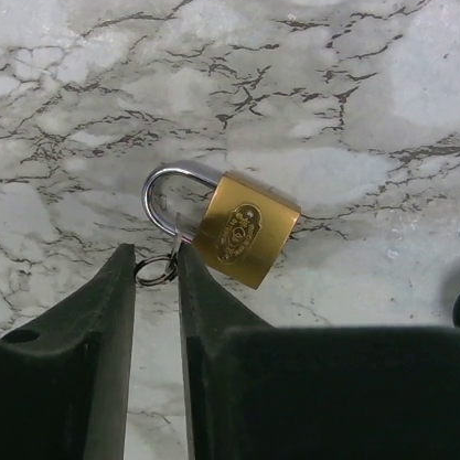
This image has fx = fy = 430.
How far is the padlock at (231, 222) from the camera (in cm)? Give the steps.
True size ≈ 5.9 cm
Edge pixels: (149, 176), (281, 251)
Size in the image = √((281 - 149)² + (251 - 176)²) = 152 px
Depth = focal length · true size / size in the image = 430 · 5.9 / 152 = 16.7 cm
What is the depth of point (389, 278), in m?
0.161
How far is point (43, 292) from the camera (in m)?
0.214
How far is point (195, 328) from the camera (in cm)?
7.9
